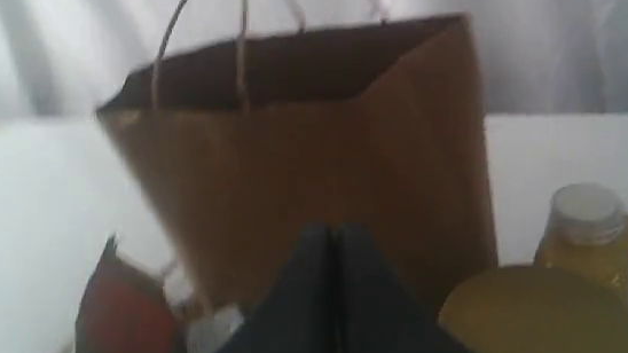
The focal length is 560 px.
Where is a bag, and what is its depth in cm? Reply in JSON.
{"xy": [312, 164], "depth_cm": 34.7}
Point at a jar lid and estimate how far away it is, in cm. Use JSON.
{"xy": [547, 335], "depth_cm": 27.2}
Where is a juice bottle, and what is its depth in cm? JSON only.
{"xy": [589, 225], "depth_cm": 33.9}
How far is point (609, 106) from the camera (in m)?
0.79
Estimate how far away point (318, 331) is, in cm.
7.6
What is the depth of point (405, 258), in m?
0.37
